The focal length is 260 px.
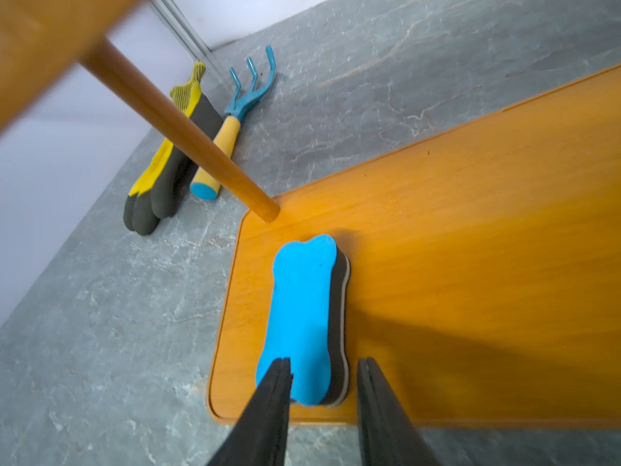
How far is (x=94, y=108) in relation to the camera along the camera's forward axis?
46.5 cm

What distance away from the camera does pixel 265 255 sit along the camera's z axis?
0.598 ft

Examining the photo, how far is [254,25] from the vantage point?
482mm

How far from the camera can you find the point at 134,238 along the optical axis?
318 millimetres

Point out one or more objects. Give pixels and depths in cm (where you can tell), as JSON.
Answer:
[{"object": "yellow-and-grey glove", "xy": [172, 162], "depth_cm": 29.1}, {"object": "blue hand rake", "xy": [236, 109]}]

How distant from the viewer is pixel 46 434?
0.227 m

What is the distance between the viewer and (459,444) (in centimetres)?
9.6

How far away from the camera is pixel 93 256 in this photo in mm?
354

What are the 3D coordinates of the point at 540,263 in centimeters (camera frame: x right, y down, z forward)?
(9.5, 1.2, 10.5)

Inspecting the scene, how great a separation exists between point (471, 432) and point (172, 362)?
0.608 feet

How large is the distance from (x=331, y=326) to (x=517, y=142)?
133mm

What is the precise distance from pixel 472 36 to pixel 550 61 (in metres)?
0.065

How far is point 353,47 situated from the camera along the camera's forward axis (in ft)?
0.900

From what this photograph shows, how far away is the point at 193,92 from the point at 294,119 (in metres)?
0.177

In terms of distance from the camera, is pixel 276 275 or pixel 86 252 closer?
pixel 276 275

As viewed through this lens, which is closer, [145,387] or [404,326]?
[404,326]

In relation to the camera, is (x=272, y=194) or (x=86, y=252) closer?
(x=272, y=194)

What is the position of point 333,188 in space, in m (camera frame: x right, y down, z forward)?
(0.017, -0.029, 0.184)
